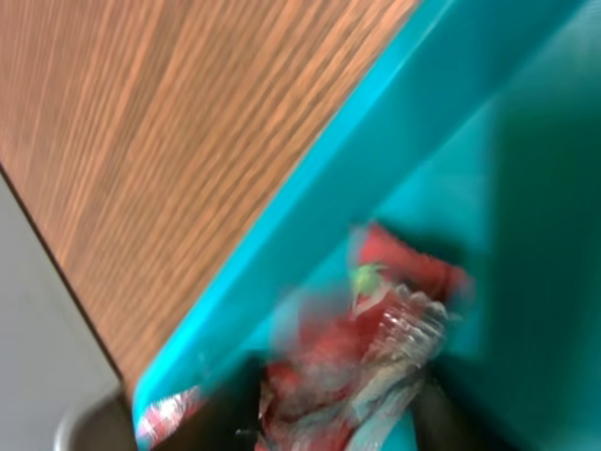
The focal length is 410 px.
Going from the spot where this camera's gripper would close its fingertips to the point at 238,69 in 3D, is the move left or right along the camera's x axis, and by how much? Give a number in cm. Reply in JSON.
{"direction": "left", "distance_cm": 2.5}

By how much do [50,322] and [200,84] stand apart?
0.479ft

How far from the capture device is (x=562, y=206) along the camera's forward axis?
74mm

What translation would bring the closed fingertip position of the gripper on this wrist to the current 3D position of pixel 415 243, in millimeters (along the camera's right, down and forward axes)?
(19, -30, 0)

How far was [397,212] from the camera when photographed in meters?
0.096

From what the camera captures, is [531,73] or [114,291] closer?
[531,73]

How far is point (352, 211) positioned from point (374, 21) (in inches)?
1.71

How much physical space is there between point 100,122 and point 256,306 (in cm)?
10.0

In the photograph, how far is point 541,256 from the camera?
7.8cm

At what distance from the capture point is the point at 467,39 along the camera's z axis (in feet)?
0.225

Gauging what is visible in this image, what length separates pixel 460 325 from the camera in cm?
9.1

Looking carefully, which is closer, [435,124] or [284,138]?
[435,124]

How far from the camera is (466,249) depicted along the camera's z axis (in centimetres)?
8.8

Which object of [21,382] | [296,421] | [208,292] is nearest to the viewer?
[296,421]

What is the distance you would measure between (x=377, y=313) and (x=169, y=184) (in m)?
0.092

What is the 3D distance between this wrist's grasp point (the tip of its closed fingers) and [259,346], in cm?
4.5

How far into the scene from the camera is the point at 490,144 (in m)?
0.079

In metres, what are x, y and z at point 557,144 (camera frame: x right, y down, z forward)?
(0.048, -0.015, 0.072)

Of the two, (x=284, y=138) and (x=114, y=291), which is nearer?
(x=284, y=138)

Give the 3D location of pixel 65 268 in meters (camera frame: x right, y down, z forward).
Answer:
(-0.118, 0.022, 0.214)

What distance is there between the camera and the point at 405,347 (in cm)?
8.7

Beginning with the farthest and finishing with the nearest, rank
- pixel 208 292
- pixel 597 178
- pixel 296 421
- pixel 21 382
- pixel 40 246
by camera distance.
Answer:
pixel 40 246, pixel 21 382, pixel 208 292, pixel 296 421, pixel 597 178

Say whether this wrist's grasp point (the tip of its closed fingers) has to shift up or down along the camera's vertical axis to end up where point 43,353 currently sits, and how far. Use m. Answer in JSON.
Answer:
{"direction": "down", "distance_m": 0.024}

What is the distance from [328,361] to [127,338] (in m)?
0.138

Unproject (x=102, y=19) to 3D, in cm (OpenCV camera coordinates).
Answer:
(-6.9, -7.2, 14.7)

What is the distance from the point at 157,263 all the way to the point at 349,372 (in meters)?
0.103

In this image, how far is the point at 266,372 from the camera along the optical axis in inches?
3.78
